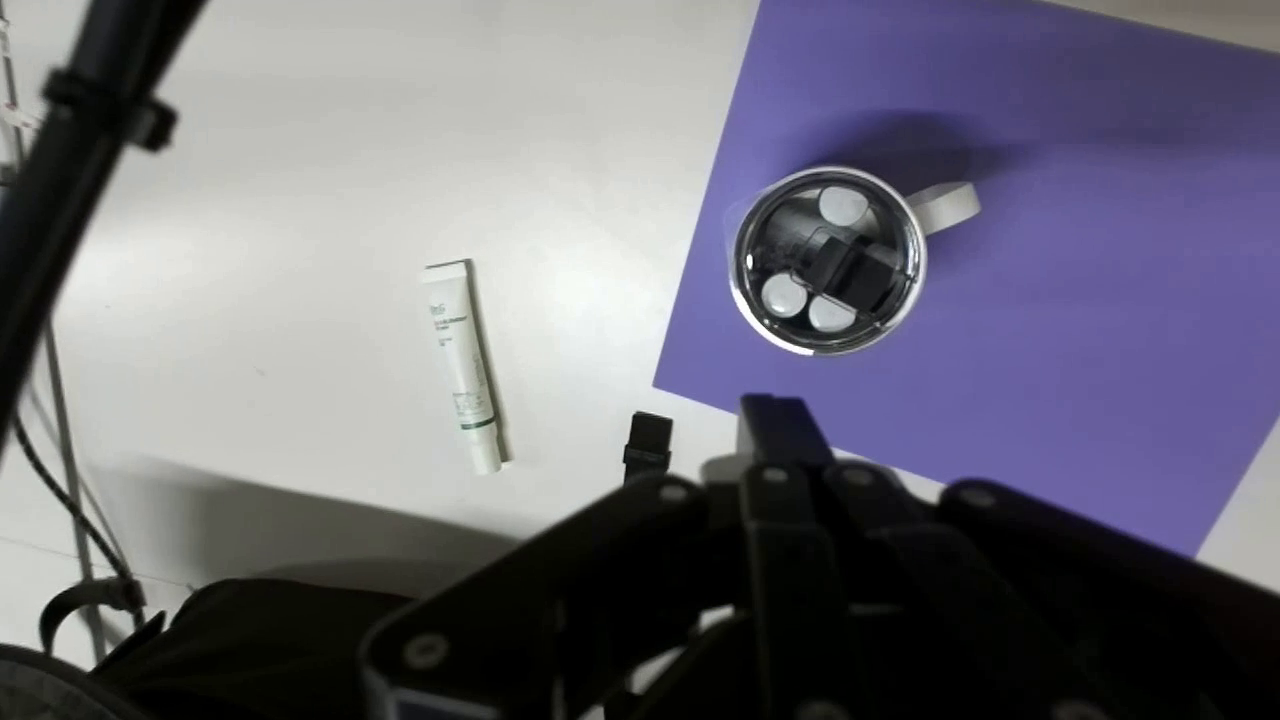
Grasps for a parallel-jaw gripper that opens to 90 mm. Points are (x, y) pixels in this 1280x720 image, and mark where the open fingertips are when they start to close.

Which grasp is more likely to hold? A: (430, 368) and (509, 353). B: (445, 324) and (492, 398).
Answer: A

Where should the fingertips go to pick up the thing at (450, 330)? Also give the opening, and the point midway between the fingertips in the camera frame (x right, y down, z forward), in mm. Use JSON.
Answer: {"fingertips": [[444, 378], [498, 365]], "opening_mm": 43, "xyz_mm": [-117, 5, 497]}

